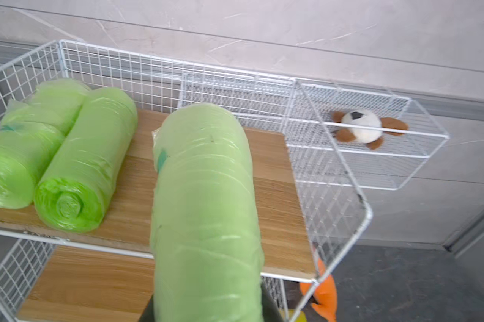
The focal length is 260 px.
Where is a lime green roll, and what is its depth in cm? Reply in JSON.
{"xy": [75, 190], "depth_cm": 16.8}
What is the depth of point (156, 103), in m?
0.499
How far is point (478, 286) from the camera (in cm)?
67.9
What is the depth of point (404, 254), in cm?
72.4
